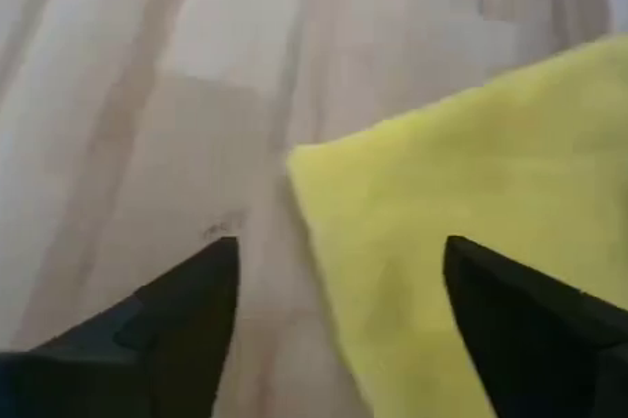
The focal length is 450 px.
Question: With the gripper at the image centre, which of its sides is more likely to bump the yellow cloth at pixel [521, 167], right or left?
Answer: Right

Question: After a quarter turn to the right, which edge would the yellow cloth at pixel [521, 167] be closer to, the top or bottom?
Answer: Bottom

